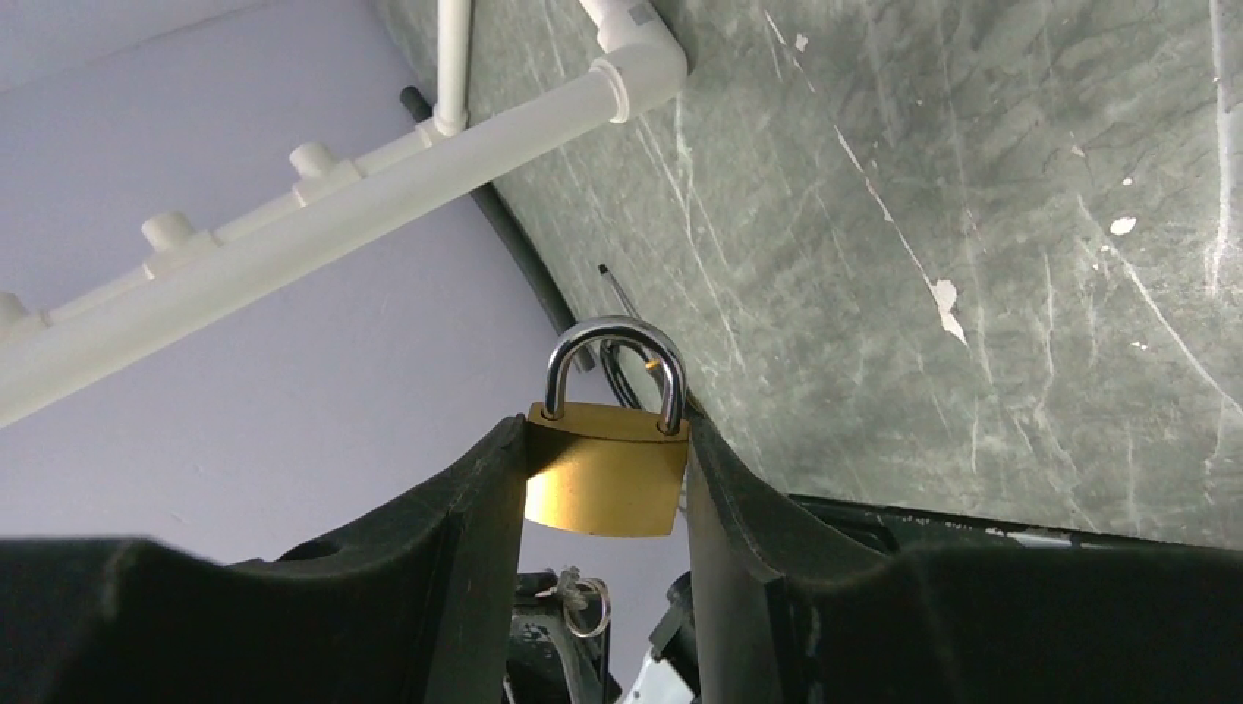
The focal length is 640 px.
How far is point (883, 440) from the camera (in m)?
0.379
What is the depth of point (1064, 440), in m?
0.270
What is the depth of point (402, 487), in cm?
69.5
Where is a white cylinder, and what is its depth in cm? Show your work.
Location: (106, 338)
Edges: (287, 216), (313, 269)
Size in pixels = sqrt((313 - 287)**2 + (269 - 216)**2) = 59 px
True size ~ 2.4 cm
Distance = focal length * true size / size in pixels = 640 * 2.4 / 59 = 26.0 cm
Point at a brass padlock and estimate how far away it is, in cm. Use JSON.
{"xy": [606, 451], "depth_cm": 14.2}
